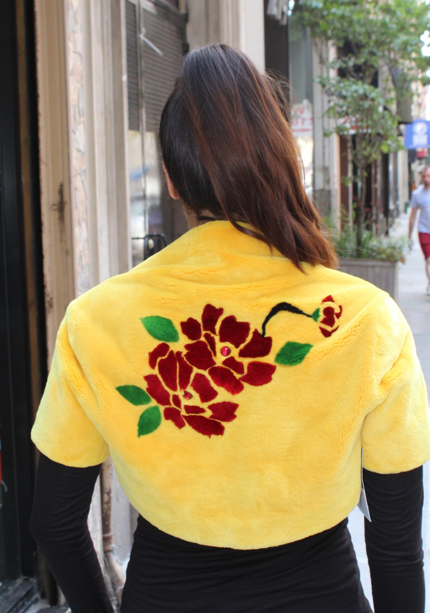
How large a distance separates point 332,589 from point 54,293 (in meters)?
1.83

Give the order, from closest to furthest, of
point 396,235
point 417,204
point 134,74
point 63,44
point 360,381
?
point 360,381
point 63,44
point 134,74
point 417,204
point 396,235

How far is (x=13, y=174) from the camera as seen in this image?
8.60 feet

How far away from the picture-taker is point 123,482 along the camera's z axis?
1.22 meters

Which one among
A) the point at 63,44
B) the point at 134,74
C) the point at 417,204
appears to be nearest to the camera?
the point at 63,44

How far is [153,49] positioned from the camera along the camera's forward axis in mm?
4478

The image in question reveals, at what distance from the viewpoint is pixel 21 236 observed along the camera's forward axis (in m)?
2.65

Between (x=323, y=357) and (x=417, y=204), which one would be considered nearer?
(x=323, y=357)

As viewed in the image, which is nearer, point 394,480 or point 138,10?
point 394,480

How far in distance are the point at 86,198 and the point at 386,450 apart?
1980mm

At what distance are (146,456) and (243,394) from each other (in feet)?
0.63

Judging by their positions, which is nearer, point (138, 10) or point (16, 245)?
point (16, 245)

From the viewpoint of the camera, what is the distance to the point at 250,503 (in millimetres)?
1113

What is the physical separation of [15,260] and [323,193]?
340 inches

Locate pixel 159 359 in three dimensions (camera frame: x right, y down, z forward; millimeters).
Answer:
(-89, 85, 1143)

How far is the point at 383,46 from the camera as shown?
8733mm

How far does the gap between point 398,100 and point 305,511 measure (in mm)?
9230

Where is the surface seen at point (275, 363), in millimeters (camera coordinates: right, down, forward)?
(92, 87, 1101)

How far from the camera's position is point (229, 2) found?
4.71 metres

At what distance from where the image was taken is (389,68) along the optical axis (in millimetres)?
8965

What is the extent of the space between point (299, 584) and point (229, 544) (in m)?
0.13

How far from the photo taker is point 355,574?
46.9 inches

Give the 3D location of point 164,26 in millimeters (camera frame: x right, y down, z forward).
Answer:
(-324, -1791, 4634)
